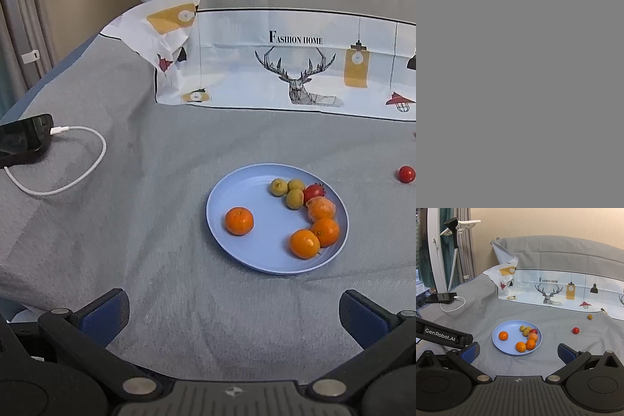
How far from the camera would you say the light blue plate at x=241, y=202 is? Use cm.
46.2 cm.
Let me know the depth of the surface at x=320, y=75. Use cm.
69.9 cm.
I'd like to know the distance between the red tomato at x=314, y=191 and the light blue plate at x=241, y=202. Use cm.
10.6 cm.
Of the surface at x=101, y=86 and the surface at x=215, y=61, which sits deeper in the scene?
The surface at x=215, y=61.
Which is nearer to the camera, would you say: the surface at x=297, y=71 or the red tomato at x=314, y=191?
The red tomato at x=314, y=191.
